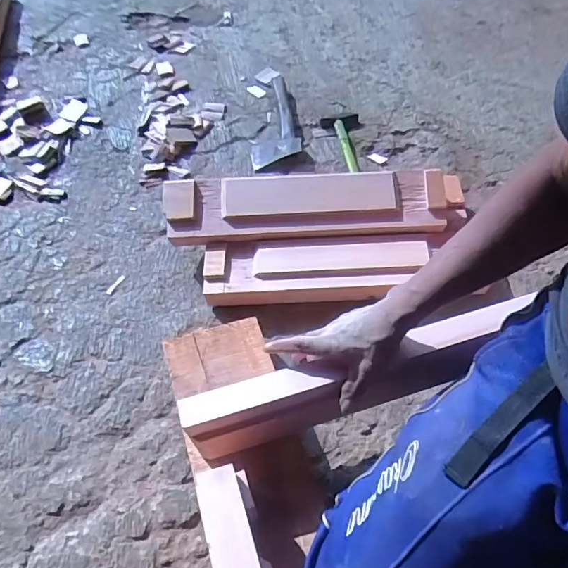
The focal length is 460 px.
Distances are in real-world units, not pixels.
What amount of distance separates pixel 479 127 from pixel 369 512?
967mm

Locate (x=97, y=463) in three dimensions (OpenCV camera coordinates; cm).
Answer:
(-27.8, 27.2, 67.8)

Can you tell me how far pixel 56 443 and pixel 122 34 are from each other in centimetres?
114.5

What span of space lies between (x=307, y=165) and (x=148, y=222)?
0.360 meters

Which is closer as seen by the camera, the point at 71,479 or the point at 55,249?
the point at 71,479

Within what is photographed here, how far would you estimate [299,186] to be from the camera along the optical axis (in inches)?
32.94

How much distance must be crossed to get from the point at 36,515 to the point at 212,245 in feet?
1.626

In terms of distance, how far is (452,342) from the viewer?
22.19 inches

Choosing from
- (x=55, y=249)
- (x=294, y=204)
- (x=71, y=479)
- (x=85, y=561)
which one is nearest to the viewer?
(x=85, y=561)

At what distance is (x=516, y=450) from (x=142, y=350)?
601 millimetres

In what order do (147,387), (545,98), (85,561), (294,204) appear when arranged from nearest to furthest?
(85,561), (147,387), (294,204), (545,98)

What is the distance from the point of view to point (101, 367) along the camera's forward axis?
2.521 ft

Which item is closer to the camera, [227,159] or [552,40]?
[227,159]

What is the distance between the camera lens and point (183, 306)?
836 mm

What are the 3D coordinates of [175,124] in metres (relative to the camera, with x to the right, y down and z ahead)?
(-0.241, -0.352, 1.103)

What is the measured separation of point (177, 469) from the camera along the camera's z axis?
2.169ft

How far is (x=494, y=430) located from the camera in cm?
38.7

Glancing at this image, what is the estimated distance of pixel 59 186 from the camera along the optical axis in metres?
1.031

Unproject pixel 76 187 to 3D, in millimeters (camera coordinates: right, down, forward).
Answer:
(-434, -195, 1026)

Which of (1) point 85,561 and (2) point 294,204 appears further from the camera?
(2) point 294,204

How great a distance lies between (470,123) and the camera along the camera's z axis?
1.099 m

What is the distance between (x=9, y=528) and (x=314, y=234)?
25.39 inches

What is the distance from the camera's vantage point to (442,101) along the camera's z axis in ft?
3.806
